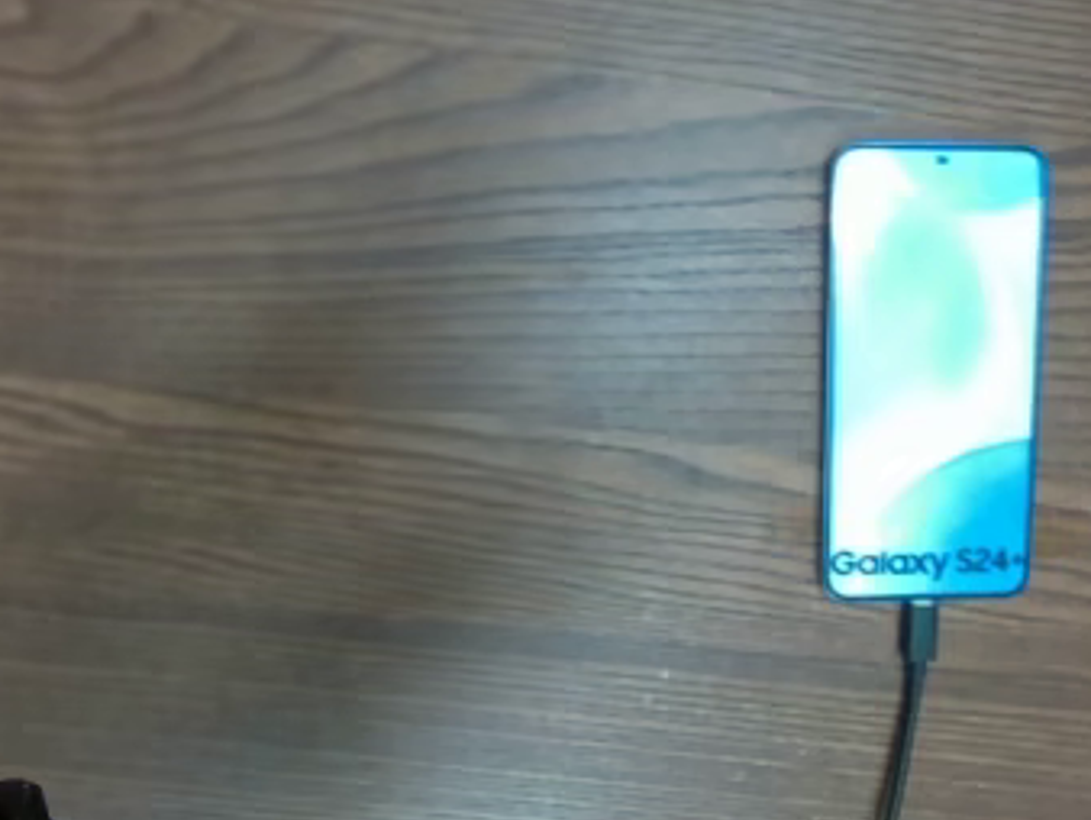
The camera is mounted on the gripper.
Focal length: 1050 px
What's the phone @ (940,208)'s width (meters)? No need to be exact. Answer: 0.07 m
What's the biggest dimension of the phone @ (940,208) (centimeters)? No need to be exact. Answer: 16 cm.
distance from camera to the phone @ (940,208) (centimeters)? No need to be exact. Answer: Depth: 36 cm.
